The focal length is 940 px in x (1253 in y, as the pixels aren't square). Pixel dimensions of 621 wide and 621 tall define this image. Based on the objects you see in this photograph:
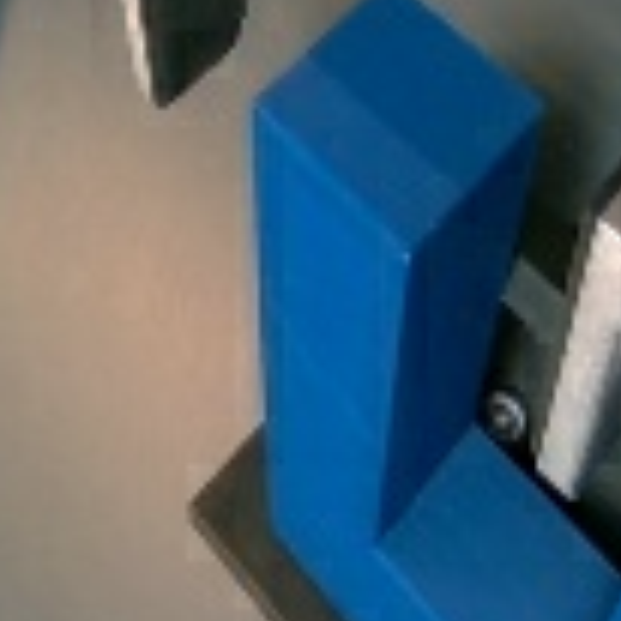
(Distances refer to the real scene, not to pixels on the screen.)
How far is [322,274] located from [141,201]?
0.14m

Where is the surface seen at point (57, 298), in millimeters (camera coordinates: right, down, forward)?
(-78, -2, 292)

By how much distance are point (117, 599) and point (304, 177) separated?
18.0cm

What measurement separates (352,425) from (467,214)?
3.9 cm

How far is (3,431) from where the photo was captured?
1.015 feet

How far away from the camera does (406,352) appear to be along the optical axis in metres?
0.14

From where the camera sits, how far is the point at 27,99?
0.29 meters

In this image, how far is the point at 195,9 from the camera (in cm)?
15.7

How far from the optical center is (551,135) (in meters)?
0.21

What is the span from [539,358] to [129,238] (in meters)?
0.13

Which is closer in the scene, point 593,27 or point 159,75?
point 159,75

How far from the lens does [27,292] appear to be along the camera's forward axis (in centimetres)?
29.9

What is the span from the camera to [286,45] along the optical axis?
0.24 meters

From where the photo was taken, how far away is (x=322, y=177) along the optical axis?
132mm

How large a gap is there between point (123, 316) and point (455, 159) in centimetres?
16.5

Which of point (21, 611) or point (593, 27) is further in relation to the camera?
point (21, 611)

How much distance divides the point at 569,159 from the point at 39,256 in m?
0.17

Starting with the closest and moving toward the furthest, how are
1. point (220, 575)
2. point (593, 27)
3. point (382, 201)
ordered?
point (382, 201), point (593, 27), point (220, 575)

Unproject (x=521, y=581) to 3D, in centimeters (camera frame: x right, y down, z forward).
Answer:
(4.0, 3.8, 17.5)

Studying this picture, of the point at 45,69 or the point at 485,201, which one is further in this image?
the point at 45,69

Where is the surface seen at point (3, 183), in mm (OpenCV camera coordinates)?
(-98, -30, 303)

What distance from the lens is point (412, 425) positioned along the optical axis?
159mm

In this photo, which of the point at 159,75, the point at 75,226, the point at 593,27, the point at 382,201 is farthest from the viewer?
the point at 75,226
